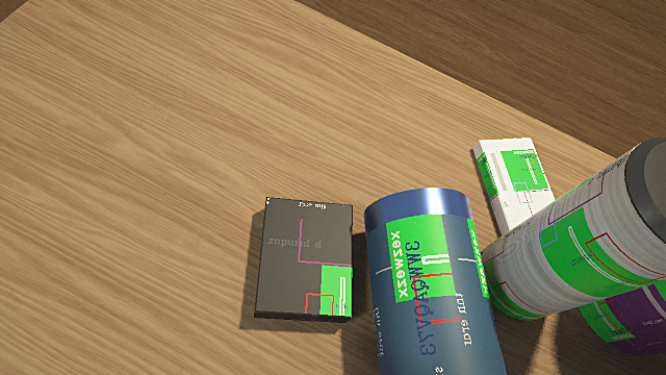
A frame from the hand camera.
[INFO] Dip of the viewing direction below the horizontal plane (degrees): 63
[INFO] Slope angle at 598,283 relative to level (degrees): 90
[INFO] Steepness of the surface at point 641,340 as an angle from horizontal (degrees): 90
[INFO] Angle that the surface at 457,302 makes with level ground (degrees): 2
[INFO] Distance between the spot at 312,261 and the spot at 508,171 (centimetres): 15.4
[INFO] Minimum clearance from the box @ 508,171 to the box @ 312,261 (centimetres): 10.2
